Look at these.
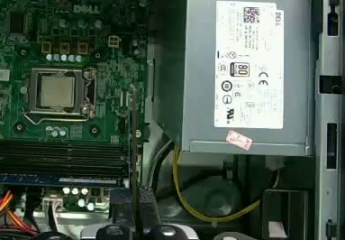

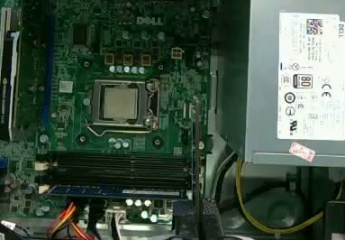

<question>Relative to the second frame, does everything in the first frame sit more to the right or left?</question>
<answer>left</answer>
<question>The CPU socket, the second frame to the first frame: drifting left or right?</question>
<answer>left</answer>
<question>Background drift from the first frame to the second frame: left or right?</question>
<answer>right</answer>
